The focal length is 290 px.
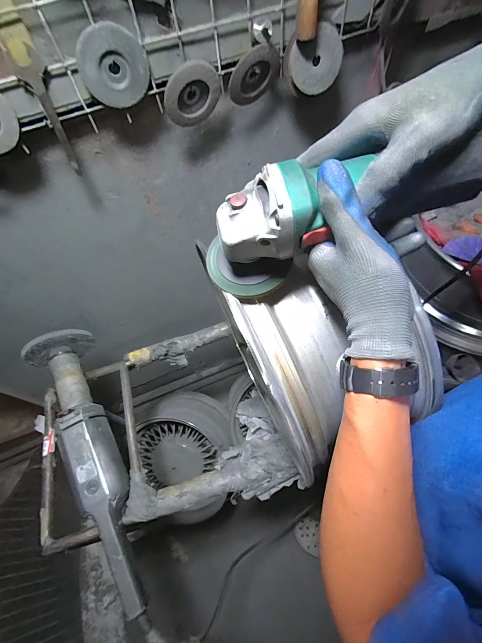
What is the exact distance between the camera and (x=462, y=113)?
0.211 m

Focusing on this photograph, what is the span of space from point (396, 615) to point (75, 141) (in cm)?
70.4

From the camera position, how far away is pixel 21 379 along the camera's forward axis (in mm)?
870

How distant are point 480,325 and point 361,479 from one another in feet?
2.129

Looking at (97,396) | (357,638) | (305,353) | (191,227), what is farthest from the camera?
(97,396)

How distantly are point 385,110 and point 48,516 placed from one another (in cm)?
78.7

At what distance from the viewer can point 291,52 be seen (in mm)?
454

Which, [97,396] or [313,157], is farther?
[97,396]

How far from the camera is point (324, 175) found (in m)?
0.230

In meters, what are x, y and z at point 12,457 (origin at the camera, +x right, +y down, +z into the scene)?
(-1.007, 0.601, 1.257)

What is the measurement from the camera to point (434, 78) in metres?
0.216

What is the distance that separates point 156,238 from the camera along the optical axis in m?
0.688

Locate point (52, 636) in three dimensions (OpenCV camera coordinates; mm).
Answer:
(-652, 1085, 984)

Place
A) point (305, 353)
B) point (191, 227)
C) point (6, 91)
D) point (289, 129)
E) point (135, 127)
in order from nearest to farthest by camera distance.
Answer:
point (305, 353), point (6, 91), point (135, 127), point (289, 129), point (191, 227)

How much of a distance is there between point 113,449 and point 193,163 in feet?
1.997

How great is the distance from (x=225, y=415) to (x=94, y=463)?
54.1 cm

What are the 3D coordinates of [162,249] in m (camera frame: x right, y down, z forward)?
(-0.196, -0.180, 0.714)

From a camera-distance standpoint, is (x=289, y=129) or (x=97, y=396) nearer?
(x=289, y=129)

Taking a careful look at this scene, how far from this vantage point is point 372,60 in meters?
0.558

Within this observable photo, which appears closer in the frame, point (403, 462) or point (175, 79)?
point (403, 462)

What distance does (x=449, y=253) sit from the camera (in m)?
0.600

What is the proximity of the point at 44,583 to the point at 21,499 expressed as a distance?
325 millimetres

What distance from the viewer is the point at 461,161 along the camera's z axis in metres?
0.240
